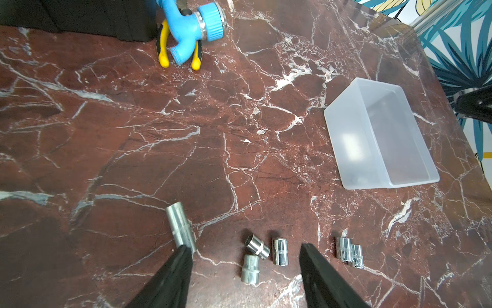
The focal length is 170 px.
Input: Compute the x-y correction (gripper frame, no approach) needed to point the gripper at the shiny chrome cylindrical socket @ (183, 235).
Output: Left by 0.059 m / down by 0.052 m
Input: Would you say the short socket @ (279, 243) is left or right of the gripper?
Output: Right
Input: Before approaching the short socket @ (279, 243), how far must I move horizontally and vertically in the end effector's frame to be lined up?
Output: Right by 0.039 m / down by 0.085 m
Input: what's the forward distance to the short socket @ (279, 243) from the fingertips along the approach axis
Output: 0.069 m
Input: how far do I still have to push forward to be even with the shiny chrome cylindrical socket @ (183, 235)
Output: 0.052 m
